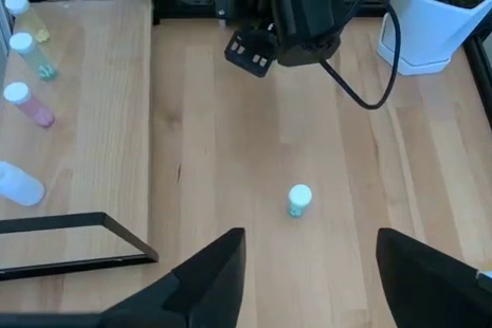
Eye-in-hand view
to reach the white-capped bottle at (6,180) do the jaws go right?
Nope
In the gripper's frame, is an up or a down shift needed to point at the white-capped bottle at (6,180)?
Down
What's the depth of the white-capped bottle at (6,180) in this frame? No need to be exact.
0.36 meters
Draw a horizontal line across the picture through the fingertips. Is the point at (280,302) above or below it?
Below
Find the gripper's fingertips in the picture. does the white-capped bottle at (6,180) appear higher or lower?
Higher
